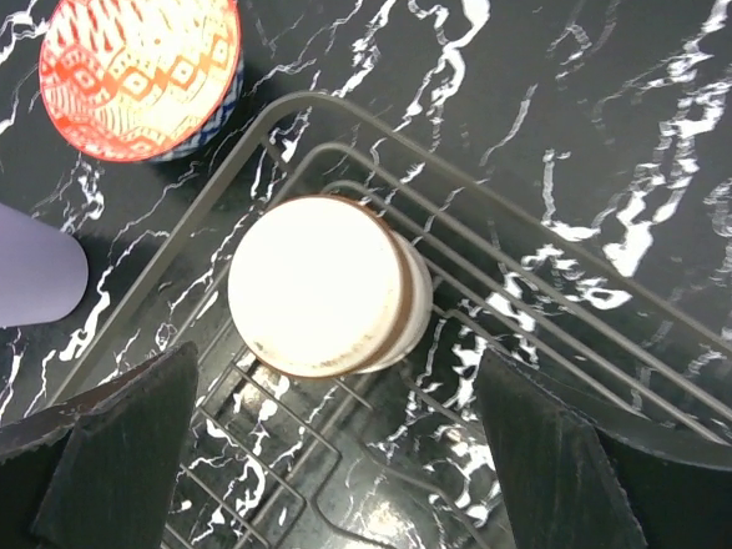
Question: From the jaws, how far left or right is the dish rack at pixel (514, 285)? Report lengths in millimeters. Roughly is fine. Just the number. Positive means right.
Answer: +98

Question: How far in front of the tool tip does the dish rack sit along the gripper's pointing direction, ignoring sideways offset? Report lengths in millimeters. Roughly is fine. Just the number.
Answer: 92

